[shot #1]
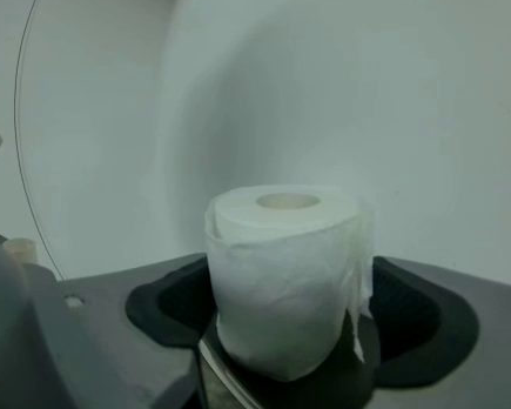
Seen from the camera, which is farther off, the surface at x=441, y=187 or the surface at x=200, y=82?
surface at x=200, y=82

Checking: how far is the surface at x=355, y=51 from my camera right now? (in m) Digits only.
0.080

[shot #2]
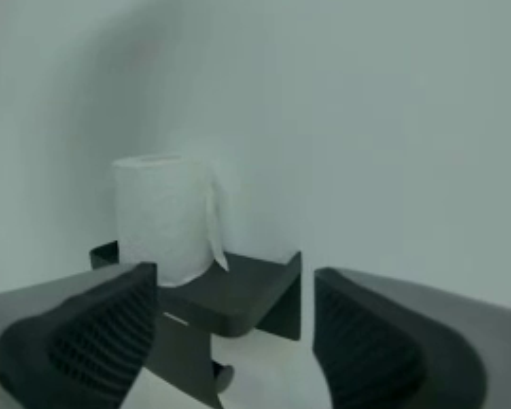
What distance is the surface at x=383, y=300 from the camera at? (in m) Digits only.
0.082

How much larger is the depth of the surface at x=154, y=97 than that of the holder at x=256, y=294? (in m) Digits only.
0.087

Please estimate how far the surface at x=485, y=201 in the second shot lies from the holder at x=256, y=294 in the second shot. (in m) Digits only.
0.168

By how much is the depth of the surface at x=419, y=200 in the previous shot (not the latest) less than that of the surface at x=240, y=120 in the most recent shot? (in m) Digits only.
0.171

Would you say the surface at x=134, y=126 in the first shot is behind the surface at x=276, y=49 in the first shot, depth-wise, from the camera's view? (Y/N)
Y.

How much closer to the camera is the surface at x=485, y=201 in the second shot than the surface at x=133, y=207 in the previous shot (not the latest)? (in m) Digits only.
0.727

